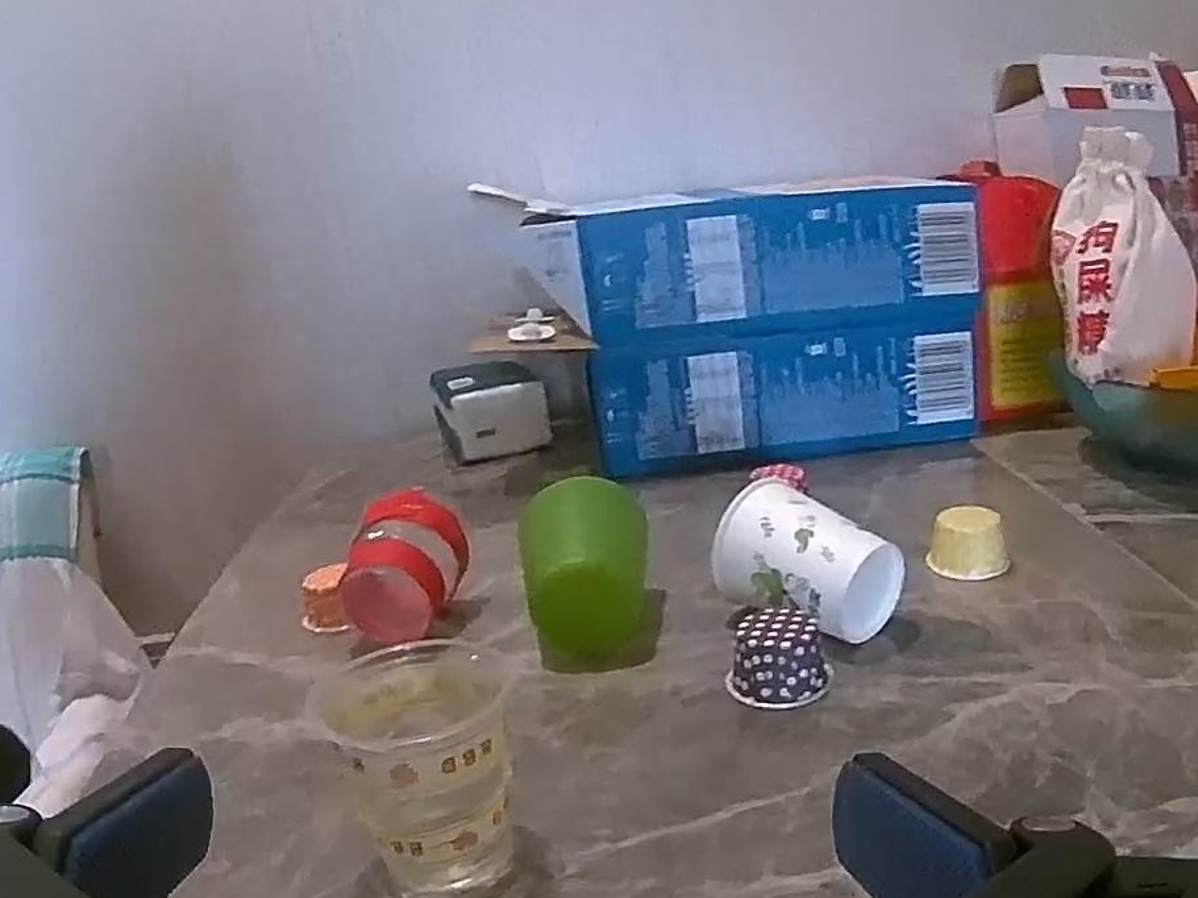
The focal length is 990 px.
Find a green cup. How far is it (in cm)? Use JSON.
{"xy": [583, 565], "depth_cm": 47.4}
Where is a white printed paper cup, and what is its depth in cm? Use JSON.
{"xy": [807, 552], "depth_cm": 45.0}
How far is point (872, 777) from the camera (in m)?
0.119
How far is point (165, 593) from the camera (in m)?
1.057
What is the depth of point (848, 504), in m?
0.630
